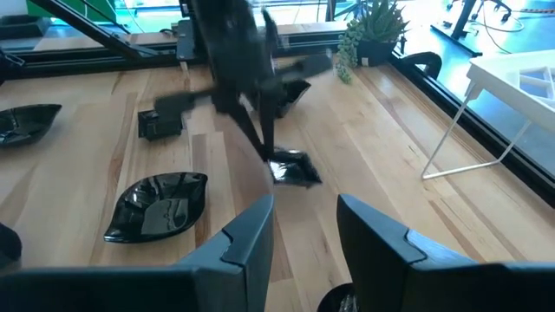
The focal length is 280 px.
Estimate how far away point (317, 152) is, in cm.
39.1
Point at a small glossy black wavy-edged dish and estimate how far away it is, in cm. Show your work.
Position in the image: (160, 204)
Edge pixels: (115, 207), (204, 207)
Apparent span = 204 - 115 = 89 px
Physical span ≈ 9.4 cm
Distance from the camera = focal length · physical span / apparent span = 280 · 9.4 / 89 = 29.6 cm
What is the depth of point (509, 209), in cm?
33.0
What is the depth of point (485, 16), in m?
3.255
